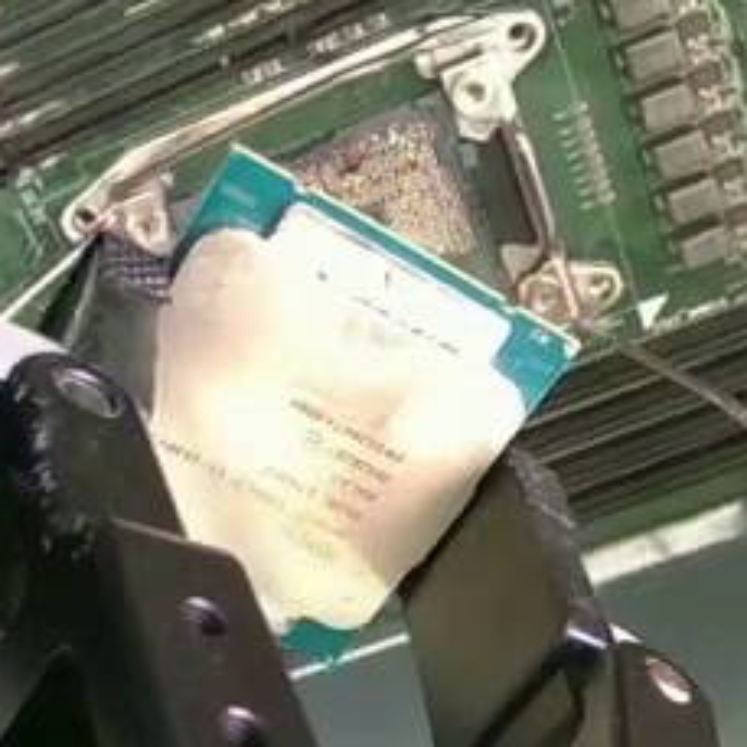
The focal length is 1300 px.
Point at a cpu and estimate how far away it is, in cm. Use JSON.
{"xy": [331, 448], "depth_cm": 14.8}
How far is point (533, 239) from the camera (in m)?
0.269
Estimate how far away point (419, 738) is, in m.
0.283
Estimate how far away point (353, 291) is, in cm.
14.0
